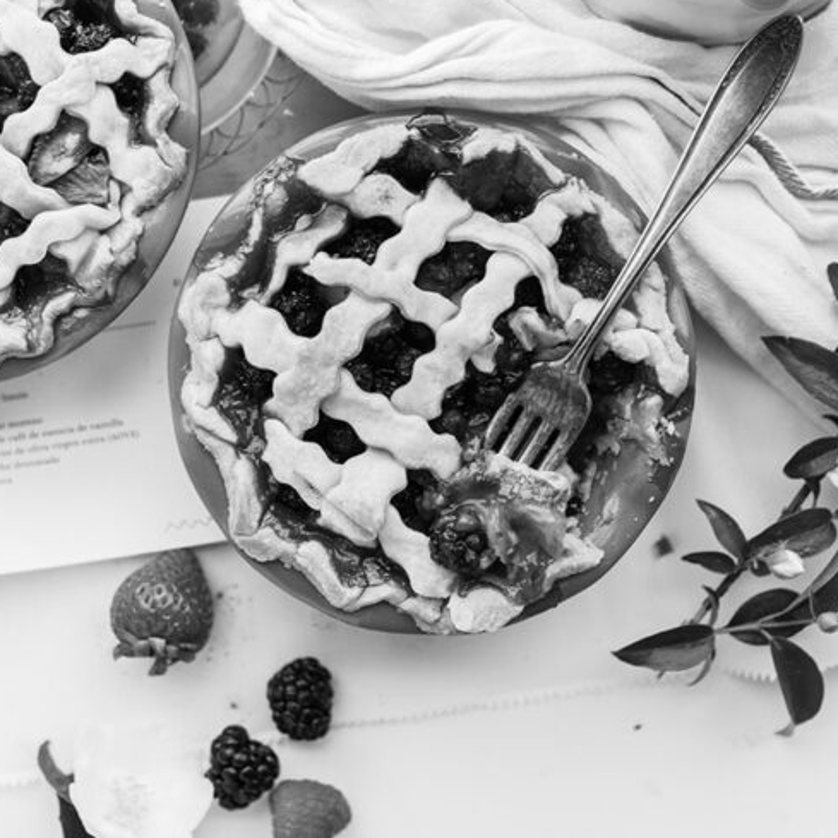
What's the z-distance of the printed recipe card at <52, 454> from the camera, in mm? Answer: 598
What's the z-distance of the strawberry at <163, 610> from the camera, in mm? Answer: 583
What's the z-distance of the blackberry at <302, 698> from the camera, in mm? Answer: 587
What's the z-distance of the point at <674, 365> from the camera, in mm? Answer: 534
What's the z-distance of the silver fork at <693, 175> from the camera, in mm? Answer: 538
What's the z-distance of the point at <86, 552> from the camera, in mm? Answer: 598
